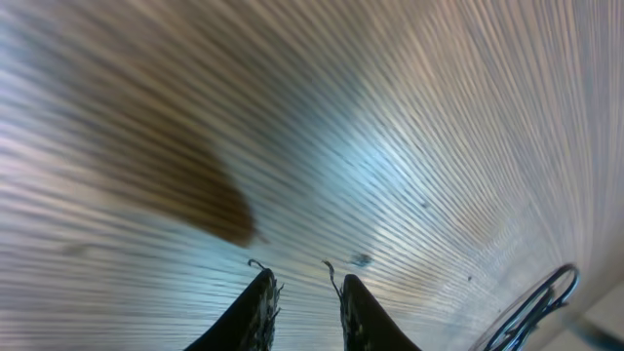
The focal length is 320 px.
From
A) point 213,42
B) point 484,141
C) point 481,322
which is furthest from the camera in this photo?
point 481,322

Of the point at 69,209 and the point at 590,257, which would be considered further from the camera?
the point at 590,257

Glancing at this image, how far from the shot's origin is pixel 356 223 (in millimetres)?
121

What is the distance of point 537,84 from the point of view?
0.127 meters

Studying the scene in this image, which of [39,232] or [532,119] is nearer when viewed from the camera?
[39,232]

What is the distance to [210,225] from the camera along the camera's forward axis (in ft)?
0.290

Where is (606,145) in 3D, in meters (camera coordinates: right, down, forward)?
(0.191, -0.020, 0.204)

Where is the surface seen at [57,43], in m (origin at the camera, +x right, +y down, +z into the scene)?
(-0.043, -0.022, 0.052)

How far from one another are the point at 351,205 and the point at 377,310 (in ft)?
0.157

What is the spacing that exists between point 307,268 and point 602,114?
18.3cm

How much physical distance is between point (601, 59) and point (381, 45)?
125 millimetres

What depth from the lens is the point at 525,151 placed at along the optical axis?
0.154m

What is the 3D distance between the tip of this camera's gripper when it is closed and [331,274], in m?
0.039

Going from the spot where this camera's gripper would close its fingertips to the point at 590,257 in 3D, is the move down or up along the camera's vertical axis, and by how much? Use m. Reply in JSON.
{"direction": "down", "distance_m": 0.074}

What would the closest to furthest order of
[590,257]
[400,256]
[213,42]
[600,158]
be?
1. [213,42]
2. [400,256]
3. [600,158]
4. [590,257]

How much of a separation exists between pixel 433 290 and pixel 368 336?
161mm

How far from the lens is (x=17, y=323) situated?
78mm

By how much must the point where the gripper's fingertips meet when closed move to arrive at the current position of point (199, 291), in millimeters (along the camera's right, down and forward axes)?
(-36, 3, 6)

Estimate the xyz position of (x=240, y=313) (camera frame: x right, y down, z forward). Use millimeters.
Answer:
(-15, 29, 66)

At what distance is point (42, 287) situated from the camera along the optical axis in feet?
0.247

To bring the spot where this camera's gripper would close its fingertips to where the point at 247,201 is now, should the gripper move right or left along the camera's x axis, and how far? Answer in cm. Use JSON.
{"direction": "left", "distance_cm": 1.8}

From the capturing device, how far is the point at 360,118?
9.2 cm

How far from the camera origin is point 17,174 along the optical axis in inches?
2.36

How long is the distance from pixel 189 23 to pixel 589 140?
22.6 centimetres

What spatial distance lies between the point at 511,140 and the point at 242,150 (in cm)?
12.5

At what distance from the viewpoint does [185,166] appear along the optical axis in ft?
0.246
